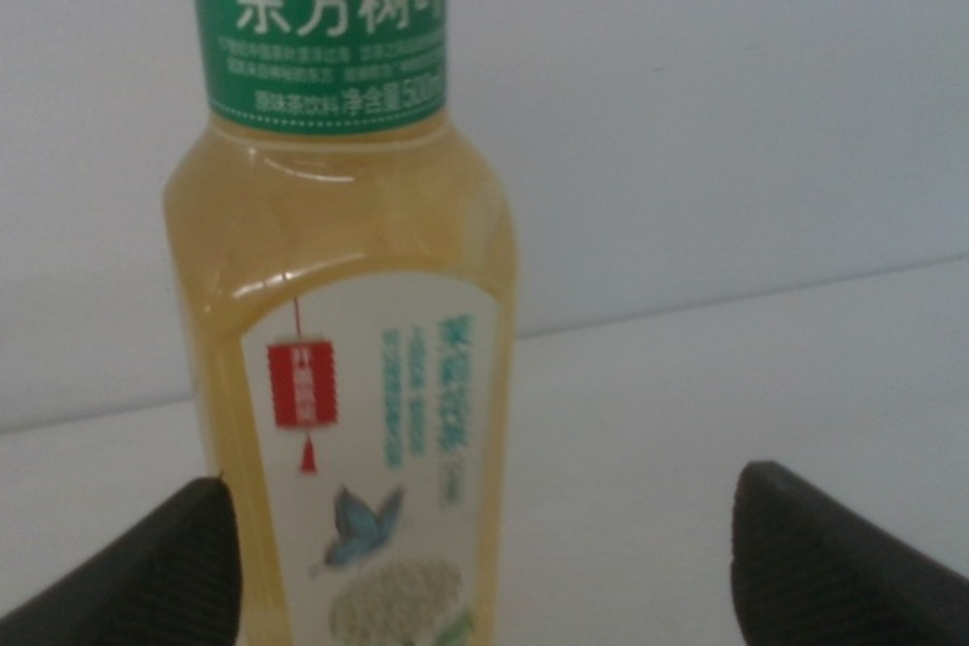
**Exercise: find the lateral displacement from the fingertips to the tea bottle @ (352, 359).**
left: 2.2 cm

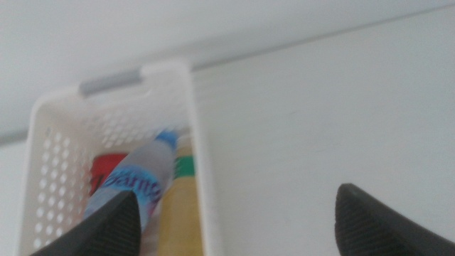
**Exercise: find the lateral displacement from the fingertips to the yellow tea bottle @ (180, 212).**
left: 5.5 cm

